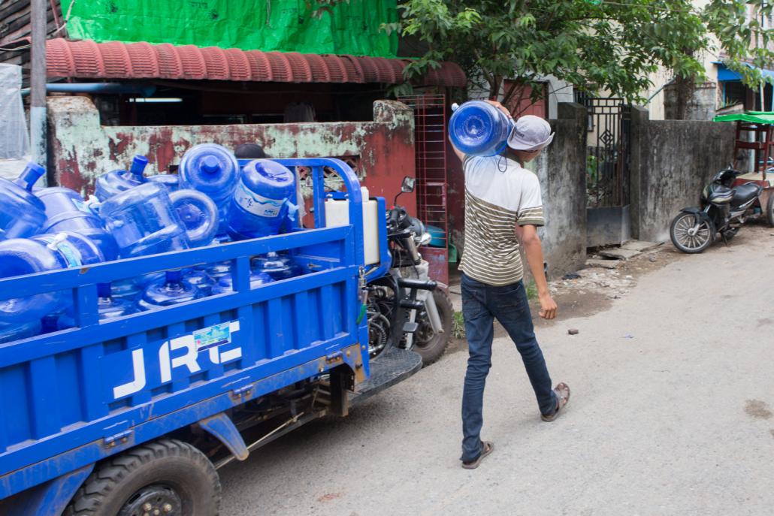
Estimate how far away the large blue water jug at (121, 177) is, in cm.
425.4
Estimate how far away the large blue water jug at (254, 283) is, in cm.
372.3
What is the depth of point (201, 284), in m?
3.617
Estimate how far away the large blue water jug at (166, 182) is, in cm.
425.4
